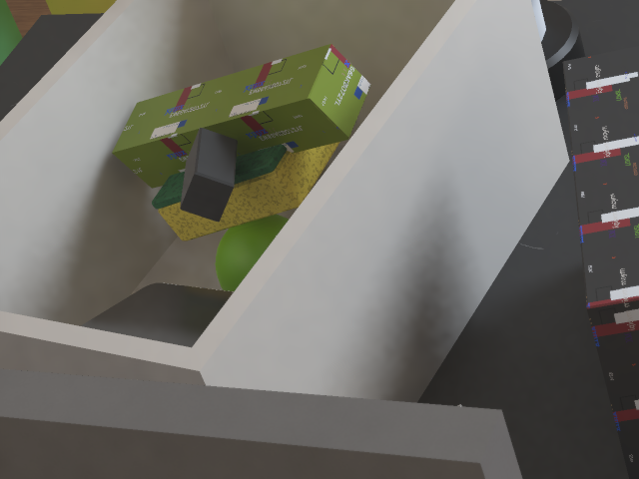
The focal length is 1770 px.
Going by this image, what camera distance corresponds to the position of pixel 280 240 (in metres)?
0.93

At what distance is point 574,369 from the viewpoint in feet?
3.40

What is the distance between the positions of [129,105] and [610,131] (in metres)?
0.36

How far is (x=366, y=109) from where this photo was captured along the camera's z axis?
1.24 meters

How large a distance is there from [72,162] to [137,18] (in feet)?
0.36

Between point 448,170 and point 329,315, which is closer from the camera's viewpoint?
point 329,315

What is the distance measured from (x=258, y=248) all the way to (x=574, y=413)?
229 mm

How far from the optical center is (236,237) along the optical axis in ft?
3.67

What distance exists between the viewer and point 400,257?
101.5 centimetres

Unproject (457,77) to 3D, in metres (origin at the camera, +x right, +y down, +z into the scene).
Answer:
(0.082, -0.096, 1.046)

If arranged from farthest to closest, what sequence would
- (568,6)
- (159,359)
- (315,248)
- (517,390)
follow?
(568,6) > (517,390) > (315,248) > (159,359)

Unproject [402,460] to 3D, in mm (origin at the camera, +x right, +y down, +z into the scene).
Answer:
(23, 61, 491)

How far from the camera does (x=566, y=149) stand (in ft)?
3.89

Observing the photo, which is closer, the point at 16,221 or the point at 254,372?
the point at 254,372

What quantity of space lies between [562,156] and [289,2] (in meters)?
0.21

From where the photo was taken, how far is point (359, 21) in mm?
1181

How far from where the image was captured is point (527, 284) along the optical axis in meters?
1.11

